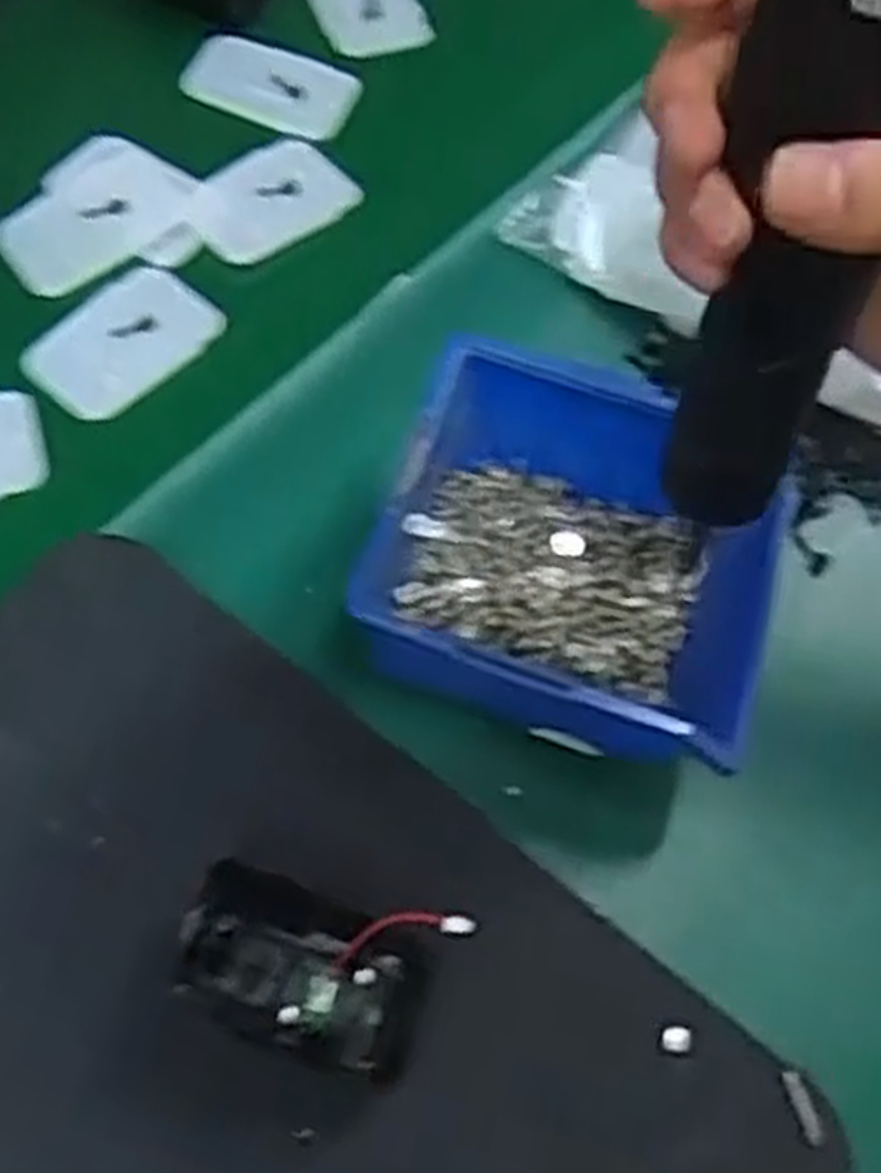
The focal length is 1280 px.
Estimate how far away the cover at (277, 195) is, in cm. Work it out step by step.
Edge pixels: (201, 241), (337, 165)
Real size ≈ 6.4 cm
Apparent size = √((337 - 201)² + (241 - 165)²) = 156 px
Distance = focal length × real size / apparent size = 1280 × 6.4 / 156 = 52.5 cm
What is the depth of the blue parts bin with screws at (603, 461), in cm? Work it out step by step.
Edge pixels: (389, 488), (768, 622)
Real size ≈ 12.7 cm
Apparent size = √((768 - 389)² + (622 - 488)²) = 402 px
Distance = focal length × real size / apparent size = 1280 × 12.7 / 402 = 40.4 cm
